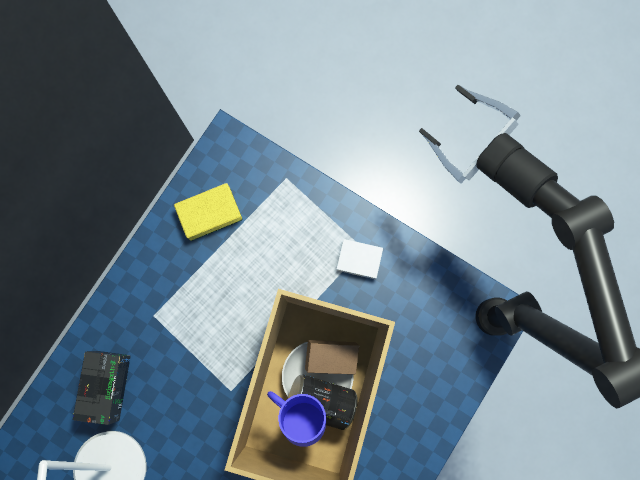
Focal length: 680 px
What's the depth to the box at (331, 357)?
Looks like 1.24 m.
Need depth of the can at (329, 399) from the camera.
The camera is 1.19 m from the can at (329, 399).
How far off is the mug at (300, 418) from whoever took this picture?
1.15 m from the camera.
Camera distance of the point at (169, 174)?
Depth: 1.99 m.
Estimate how far from the lens the point at (500, 286) is.
1.34 m, roughly.
